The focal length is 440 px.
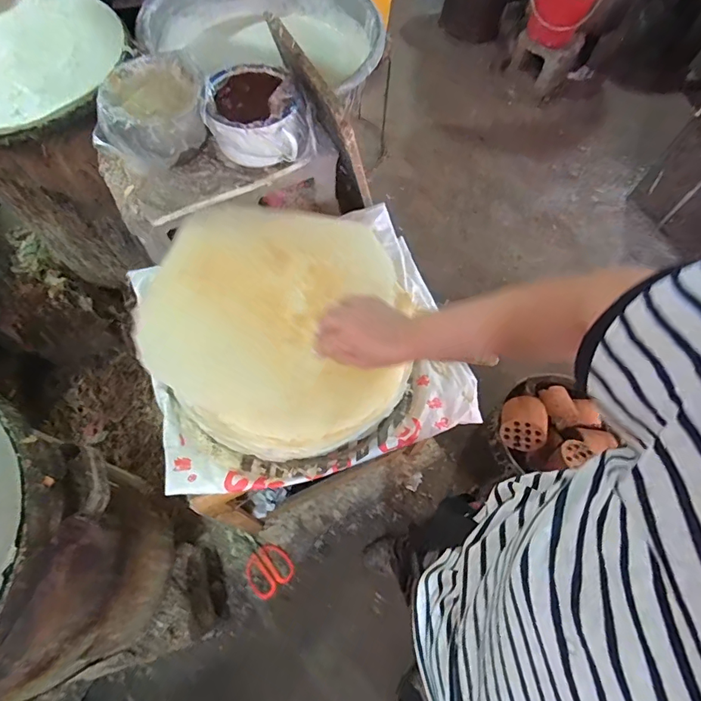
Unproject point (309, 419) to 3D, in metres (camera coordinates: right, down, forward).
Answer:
(-0.059, 0.098, 0.629)

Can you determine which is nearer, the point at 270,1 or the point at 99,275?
the point at 99,275

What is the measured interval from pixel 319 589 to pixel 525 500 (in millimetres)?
966

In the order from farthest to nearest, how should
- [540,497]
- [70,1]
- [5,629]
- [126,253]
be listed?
[126,253], [70,1], [5,629], [540,497]

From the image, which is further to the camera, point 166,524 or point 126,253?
point 126,253

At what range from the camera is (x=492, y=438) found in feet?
3.670

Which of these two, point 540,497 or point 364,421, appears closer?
point 540,497

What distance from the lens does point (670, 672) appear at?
184 millimetres

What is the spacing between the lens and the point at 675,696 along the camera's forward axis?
181mm

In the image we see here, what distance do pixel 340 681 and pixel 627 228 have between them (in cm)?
171.3

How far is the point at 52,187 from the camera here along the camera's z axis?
829 millimetres

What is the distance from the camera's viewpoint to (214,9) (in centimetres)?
121.6

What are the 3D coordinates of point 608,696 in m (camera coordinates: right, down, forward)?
(0.121, 0.162, 0.208)

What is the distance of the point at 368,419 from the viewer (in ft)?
2.185

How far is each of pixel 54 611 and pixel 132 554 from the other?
0.172 meters

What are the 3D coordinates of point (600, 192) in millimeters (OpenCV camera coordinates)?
(970, -614, 1726)

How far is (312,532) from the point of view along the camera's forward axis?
1.081 metres

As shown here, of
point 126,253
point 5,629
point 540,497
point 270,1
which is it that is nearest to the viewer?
point 540,497

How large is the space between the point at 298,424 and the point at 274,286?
0.648 feet

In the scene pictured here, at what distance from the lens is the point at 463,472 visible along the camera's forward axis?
130.7 centimetres

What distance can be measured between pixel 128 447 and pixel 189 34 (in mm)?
1161

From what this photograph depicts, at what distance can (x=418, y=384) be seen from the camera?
714 mm

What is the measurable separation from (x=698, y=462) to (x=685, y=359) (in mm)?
51
